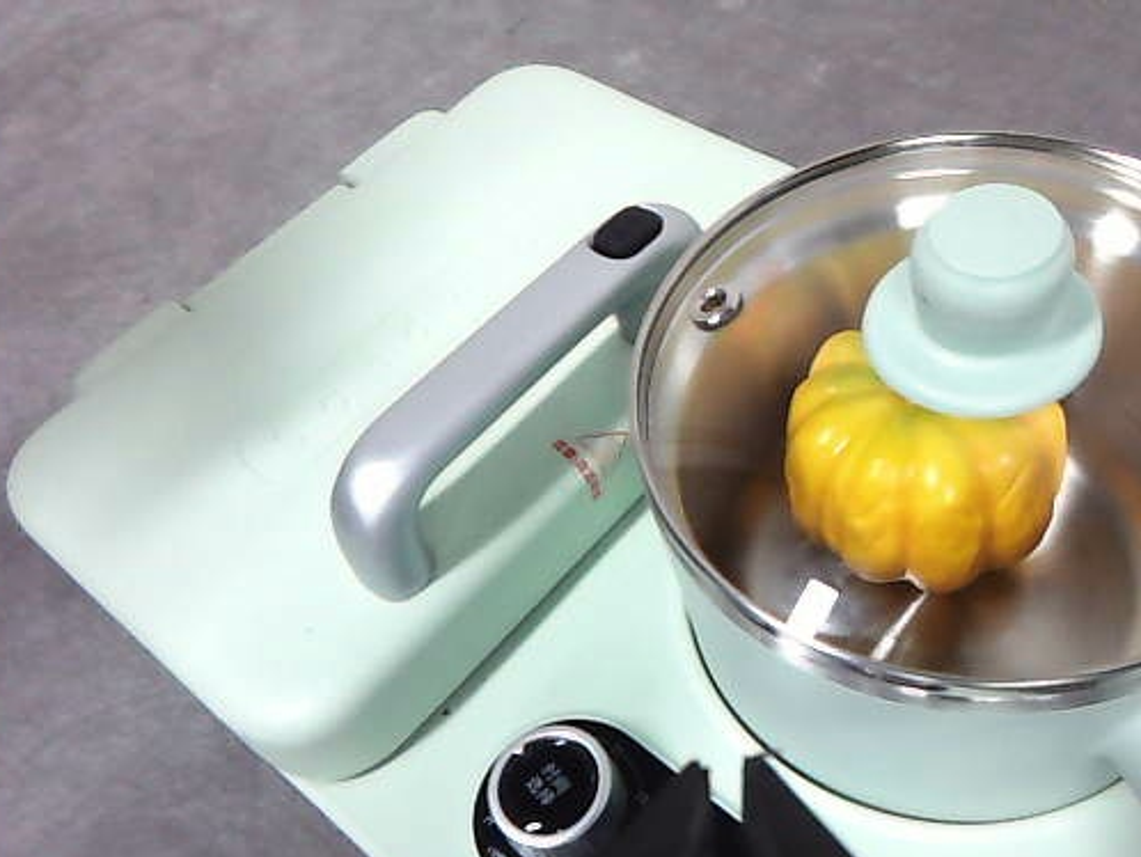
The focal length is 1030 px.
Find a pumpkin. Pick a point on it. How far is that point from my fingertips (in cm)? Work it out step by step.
Where the fingertips would meet: pixel (729, 794), depth ≈ 12.3 cm
Pumpkin: pixel (929, 498), depth ≈ 27.1 cm
Ahead = object depth − fingertip depth = 27.1 − 12.3 = 14.8 cm
Right of the fingertips ≈ 5.3 cm
Down from the fingertips ≈ -4.2 cm
Straight-line distance = √(ahead² + right² + down²) = √(14.8² + 5.3² + (-4.2)²) = 16.3 cm
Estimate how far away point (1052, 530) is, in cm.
29.9
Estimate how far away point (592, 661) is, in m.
0.31
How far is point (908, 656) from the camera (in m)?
0.29
